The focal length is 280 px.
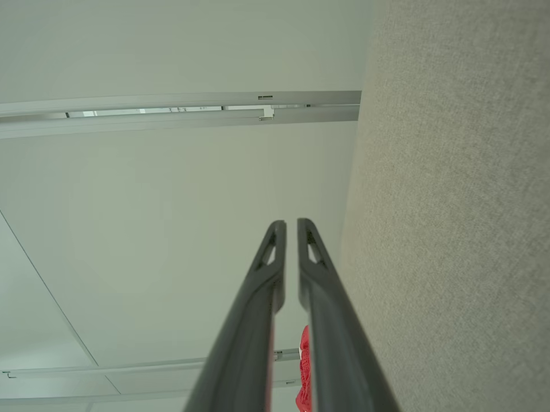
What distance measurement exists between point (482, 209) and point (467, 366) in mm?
101

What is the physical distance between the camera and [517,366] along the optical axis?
135 millimetres

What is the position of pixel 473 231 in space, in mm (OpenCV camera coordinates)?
(119, 15, 165)

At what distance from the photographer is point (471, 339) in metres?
0.168

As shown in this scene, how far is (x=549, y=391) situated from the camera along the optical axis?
0.117m

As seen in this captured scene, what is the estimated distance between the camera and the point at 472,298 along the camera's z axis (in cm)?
16.7

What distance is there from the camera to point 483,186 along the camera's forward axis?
15.7 centimetres

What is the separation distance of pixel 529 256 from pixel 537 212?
0.021 metres

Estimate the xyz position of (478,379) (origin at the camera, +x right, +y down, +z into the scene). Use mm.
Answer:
(122, 104, 162)

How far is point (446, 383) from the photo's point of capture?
195mm

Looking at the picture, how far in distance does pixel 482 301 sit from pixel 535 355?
0.037m

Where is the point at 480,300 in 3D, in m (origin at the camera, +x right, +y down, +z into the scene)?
(0.120, 0.055, 0.159)

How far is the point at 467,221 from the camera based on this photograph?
17.0 cm

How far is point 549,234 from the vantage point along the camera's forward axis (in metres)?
0.118

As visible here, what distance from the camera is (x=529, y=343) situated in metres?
0.127
